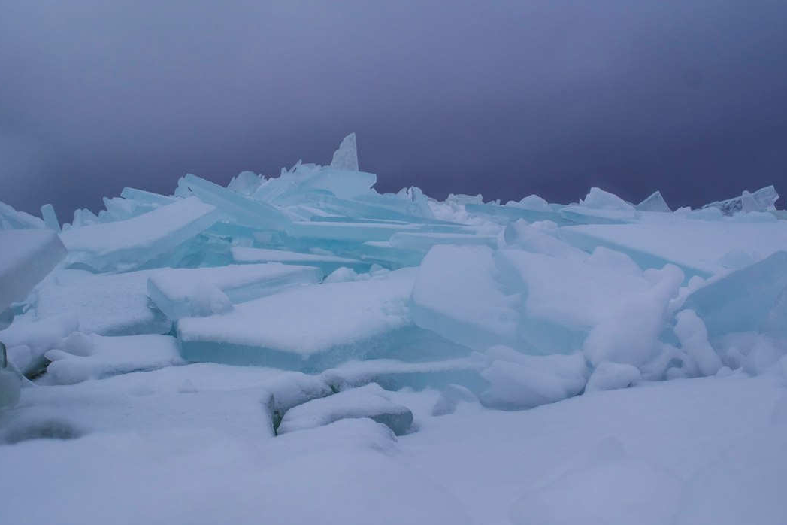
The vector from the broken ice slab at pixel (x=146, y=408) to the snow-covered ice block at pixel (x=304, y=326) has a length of 1.22 m.
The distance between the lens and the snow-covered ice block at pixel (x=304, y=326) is 3.16 m.
